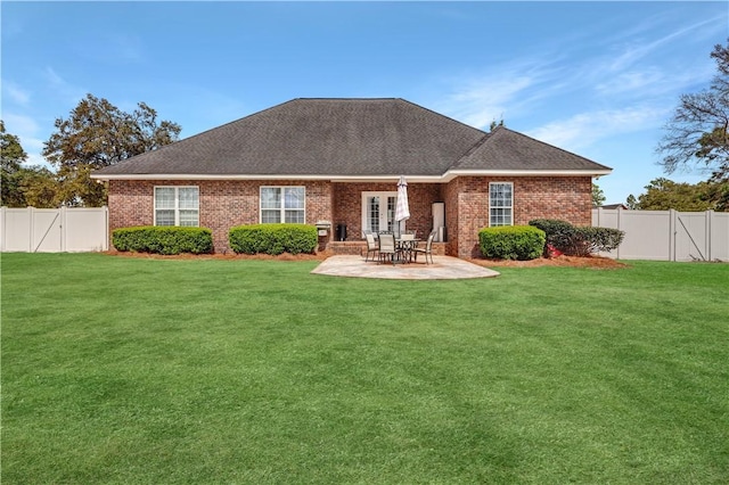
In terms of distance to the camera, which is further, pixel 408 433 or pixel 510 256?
pixel 510 256

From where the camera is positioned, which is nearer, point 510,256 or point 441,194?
point 510,256

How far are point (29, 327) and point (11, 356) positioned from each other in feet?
4.87

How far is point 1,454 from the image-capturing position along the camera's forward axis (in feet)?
9.01

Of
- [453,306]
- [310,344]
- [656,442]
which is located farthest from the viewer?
[453,306]

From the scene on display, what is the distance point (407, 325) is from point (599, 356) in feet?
8.26

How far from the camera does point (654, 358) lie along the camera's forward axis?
4719mm

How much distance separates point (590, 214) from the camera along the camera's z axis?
16.8 meters

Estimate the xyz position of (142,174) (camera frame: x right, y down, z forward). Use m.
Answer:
(-9.92, -3.03, 18.25)

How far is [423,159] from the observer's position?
19438 millimetres

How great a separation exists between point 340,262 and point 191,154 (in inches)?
405

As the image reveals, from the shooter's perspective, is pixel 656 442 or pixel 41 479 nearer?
pixel 41 479

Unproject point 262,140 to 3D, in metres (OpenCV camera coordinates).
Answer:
(-5.18, -5.18, 20.72)

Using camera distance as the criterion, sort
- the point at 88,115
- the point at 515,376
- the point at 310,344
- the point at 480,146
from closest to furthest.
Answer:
the point at 515,376 → the point at 310,344 → the point at 480,146 → the point at 88,115

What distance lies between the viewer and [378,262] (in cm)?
1468

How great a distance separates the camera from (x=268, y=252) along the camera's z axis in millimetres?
17219

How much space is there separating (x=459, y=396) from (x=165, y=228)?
1687 cm

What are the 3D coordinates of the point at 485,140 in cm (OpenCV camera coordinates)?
(548, -461, 1842)

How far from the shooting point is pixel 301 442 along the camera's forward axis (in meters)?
2.86

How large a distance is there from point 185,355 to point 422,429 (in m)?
3.01

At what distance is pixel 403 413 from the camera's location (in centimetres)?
332

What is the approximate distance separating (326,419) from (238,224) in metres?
16.7

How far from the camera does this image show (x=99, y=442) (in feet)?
9.45
